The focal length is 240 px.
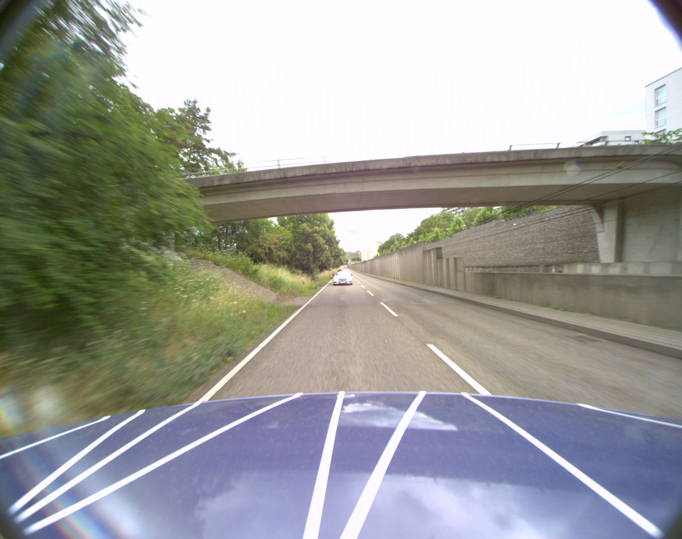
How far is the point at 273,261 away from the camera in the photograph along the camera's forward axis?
2417 cm

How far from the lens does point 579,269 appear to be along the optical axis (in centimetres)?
1526

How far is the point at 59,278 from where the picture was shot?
3.15m

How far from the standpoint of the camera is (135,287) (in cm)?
388

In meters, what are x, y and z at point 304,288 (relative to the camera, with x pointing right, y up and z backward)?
(-2.77, -1.16, -17.29)

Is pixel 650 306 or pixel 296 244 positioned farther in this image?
pixel 296 244

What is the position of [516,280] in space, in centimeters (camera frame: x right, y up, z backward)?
(612, -31, -840)

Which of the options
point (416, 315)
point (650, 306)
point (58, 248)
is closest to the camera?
point (58, 248)

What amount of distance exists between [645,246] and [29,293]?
21.9 m

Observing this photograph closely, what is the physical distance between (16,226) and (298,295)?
41.6 ft

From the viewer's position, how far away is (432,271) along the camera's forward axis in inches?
642

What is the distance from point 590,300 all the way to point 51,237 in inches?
415

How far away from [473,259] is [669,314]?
26417mm

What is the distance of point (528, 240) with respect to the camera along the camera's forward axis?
2035 centimetres

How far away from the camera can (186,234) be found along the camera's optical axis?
4214 millimetres

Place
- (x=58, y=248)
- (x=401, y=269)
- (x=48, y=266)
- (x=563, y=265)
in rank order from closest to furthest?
1. (x=48, y=266)
2. (x=58, y=248)
3. (x=563, y=265)
4. (x=401, y=269)

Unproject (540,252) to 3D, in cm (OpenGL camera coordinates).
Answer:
(1577, 157, -1910)

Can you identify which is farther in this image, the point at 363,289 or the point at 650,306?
the point at 363,289

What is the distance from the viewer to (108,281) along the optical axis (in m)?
3.73

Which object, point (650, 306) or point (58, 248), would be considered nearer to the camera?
point (58, 248)

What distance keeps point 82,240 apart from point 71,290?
817 millimetres

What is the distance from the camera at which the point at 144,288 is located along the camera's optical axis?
4.79 meters

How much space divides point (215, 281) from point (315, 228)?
17640 mm
